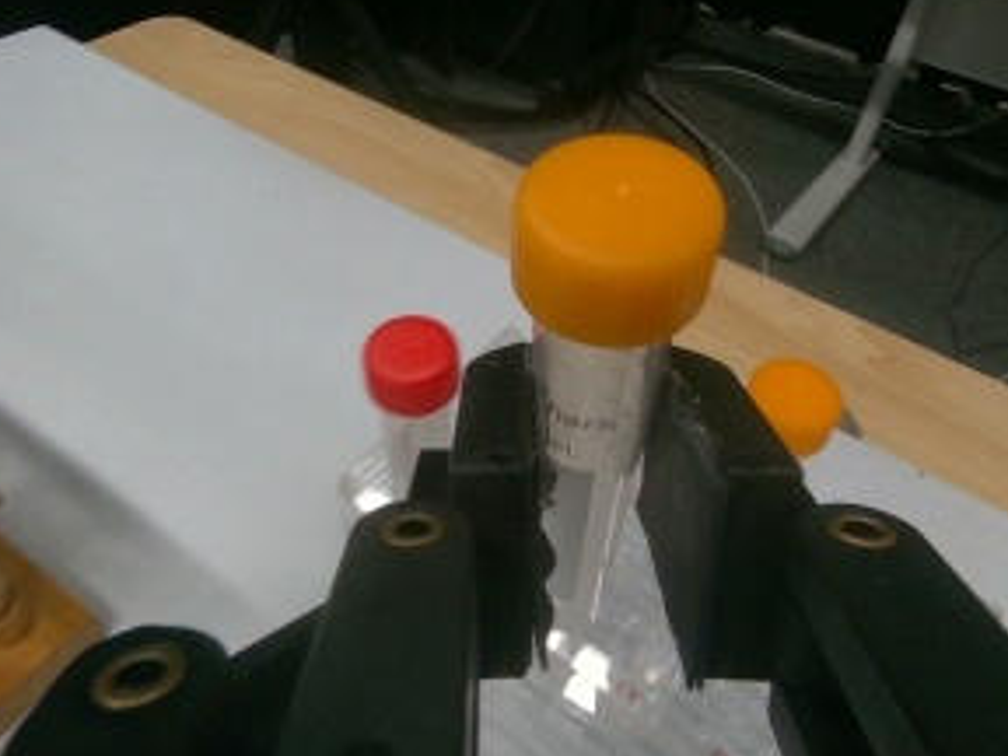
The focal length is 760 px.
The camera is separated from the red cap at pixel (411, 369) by 16 cm.
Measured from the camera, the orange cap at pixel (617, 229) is 6 cm away.
